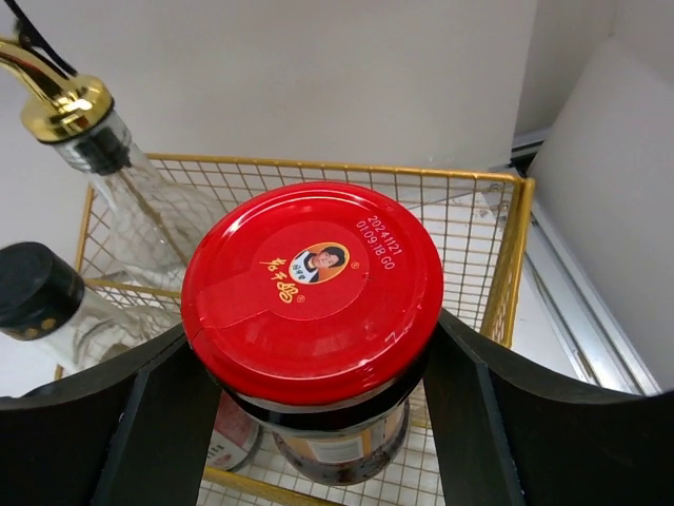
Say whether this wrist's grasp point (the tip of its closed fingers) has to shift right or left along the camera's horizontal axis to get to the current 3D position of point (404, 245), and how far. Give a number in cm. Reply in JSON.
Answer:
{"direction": "right", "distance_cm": 2.2}

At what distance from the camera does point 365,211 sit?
116mm

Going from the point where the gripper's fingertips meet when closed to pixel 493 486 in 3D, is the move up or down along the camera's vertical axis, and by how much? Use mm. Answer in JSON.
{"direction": "down", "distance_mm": 24}

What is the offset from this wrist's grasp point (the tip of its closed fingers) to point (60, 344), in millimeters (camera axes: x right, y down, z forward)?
(-99, 14, 5)

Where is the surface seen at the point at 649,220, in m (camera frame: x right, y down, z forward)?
(0.270, -0.031, 0.358)

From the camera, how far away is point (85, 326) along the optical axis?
0.509 ft

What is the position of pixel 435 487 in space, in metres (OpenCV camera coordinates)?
(0.075, 0.181, 0.323)

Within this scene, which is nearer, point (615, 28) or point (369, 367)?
point (369, 367)

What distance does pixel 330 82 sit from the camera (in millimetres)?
402

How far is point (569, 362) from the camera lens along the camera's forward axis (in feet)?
1.218

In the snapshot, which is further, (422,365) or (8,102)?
(8,102)

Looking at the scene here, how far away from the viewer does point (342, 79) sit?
15.82 inches

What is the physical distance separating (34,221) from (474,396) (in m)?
0.527

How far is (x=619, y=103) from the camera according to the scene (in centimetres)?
37.5

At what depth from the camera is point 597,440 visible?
1.93 inches

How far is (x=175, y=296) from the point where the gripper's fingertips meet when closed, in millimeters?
115

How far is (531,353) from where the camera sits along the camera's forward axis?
0.381 meters

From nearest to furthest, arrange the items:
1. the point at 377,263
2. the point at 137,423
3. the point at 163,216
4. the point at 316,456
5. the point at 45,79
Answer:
the point at 137,423, the point at 377,263, the point at 316,456, the point at 45,79, the point at 163,216

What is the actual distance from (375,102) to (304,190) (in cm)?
33.9

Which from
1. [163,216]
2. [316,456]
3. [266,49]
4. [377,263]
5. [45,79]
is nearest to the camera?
[377,263]

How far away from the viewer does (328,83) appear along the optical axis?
0.402 metres

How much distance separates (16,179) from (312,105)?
0.307 meters

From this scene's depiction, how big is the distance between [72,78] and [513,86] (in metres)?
0.423

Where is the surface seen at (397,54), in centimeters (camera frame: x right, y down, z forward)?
(5.6, -19.1, 39.3)

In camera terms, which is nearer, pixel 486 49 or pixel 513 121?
pixel 486 49

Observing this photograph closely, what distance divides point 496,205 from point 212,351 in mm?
468

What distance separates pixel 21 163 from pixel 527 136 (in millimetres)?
576
